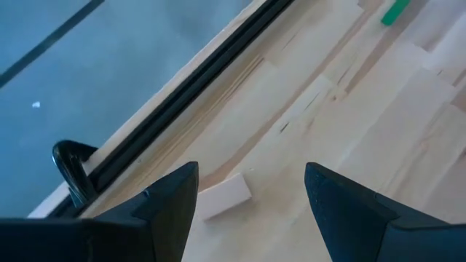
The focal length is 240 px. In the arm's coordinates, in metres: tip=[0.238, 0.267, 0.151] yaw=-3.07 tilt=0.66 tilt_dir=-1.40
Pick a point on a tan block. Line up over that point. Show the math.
Tan block: pixel (222, 196)
Going straight down, the gripper lands at: (256, 193)
Offset right in the picture ≈ -0.036 m
Offset up in the picture ≈ -0.004 m
Picture right, in the arm's axes = (cos(yaw), sin(yaw)) = (cos(-3.07), sin(-3.07)) = (-0.997, -0.072)
Picture up, in the arm's axes = (-sin(yaw), cos(yaw)) = (0.072, -0.997)
Move = offset right × picture right + offset up × picture up = -0.036 × (-0.997, -0.072) + (-0.004) × (0.072, -0.997) = (0.036, 0.007) m
Target = tip + move = (0.238, 0.267) + (0.036, 0.007) = (0.274, 0.274) m
Distance to move = √(0.036² + 0.007²) = 0.037 m
Already lined up (within 0.02 m)? 0.037 ≥ 0.02, so no
